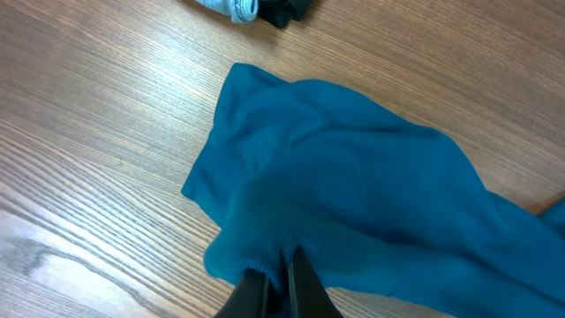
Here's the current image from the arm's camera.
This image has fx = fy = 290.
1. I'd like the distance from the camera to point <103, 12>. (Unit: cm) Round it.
about 32 cm
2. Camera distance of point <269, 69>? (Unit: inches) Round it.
about 13 in
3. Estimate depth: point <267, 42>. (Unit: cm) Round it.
about 33 cm
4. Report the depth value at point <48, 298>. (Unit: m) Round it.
about 0.33 m
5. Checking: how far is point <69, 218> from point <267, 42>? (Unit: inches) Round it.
about 12 in
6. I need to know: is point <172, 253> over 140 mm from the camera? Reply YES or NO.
YES
